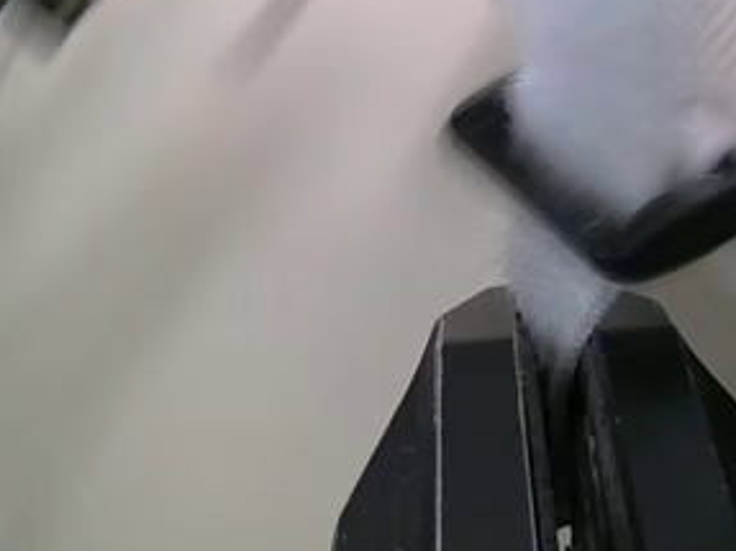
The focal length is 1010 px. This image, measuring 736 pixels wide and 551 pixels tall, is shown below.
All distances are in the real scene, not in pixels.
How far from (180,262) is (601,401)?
11.1cm

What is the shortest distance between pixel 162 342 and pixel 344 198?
0.039 metres

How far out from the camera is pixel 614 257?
75 millimetres

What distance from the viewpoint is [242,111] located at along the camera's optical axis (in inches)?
7.09

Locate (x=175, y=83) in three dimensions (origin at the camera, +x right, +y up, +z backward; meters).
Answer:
(-0.036, 0.037, -0.196)

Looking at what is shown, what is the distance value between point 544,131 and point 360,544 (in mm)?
34

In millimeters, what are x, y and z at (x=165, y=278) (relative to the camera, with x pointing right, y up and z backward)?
(-33, 0, -173)

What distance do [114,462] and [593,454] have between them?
106 mm

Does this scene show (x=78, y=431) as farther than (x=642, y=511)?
Yes

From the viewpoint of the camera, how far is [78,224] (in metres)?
0.196

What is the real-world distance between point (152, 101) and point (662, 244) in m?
0.142

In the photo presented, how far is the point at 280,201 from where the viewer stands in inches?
6.44

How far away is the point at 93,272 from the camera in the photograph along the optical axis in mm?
186

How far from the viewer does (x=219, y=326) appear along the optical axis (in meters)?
0.160

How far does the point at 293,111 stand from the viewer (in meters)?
0.171

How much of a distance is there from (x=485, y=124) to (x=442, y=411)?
2.5 cm

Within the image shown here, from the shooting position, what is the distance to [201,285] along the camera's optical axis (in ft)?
0.545

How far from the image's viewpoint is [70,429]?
6.73 inches

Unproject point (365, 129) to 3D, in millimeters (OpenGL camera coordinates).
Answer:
(0, 23, -158)

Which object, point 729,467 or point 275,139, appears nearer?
point 729,467

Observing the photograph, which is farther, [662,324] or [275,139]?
[275,139]
